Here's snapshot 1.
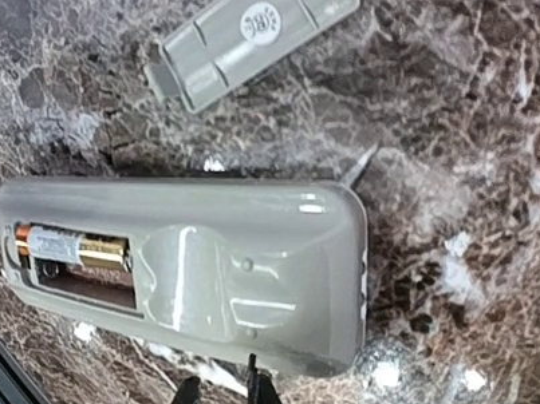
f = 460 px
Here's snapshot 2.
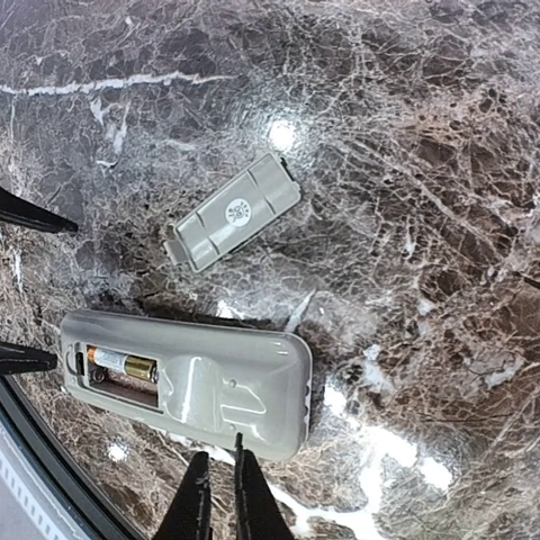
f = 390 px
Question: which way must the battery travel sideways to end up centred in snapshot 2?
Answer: right

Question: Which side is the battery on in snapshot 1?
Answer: left

